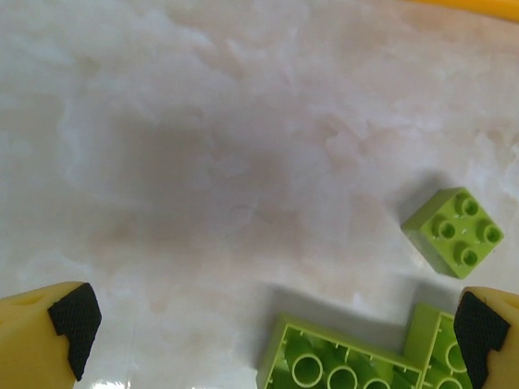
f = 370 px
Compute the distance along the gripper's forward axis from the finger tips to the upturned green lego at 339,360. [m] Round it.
around 0.04 meters
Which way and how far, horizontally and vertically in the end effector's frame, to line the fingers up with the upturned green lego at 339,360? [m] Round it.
right 0.03 meters, down 0.07 meters
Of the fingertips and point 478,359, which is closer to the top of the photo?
the fingertips
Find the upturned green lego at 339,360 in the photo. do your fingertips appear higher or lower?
higher
